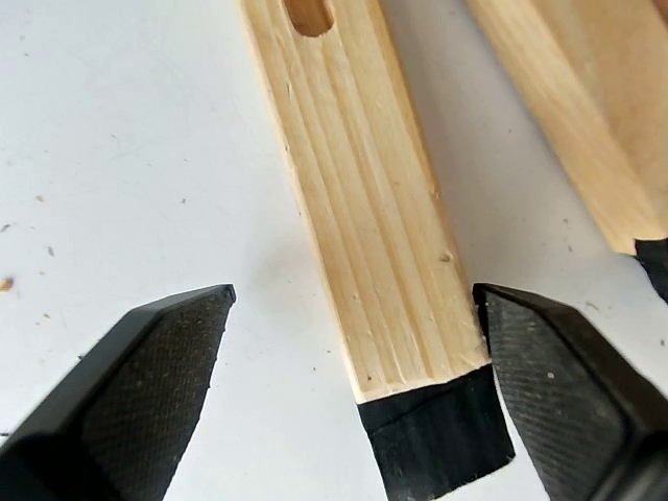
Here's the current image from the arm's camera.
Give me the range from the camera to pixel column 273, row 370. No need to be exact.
4 in.
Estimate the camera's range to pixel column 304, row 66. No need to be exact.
4 in.
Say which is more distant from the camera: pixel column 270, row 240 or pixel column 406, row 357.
Pixel column 270, row 240.
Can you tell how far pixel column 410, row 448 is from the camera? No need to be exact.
4 in.
